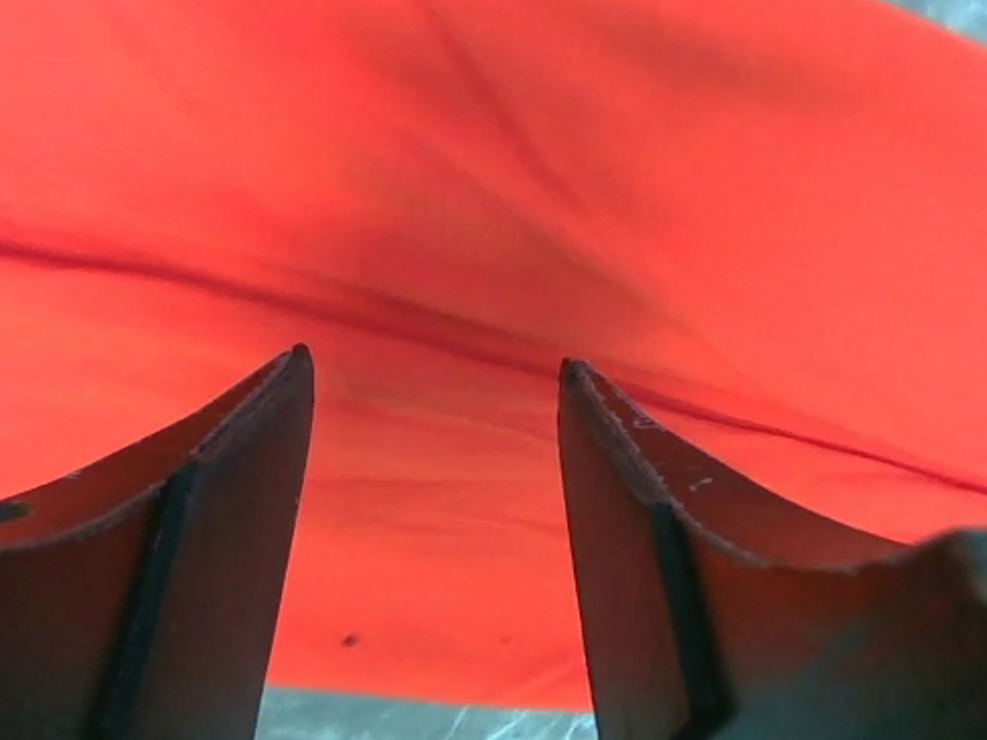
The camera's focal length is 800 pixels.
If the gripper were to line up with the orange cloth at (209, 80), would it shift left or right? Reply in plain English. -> Relative to the end effector, the orange cloth at (209, 80) falls on the left.
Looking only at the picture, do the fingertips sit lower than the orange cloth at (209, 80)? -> Yes.
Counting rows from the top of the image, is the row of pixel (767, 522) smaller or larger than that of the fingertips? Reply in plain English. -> The row number is larger for pixel (767, 522).
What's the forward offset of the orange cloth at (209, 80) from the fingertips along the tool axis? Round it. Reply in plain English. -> The fingertips would draw even with the orange cloth at (209, 80) after a forward move of 5 centimetres.
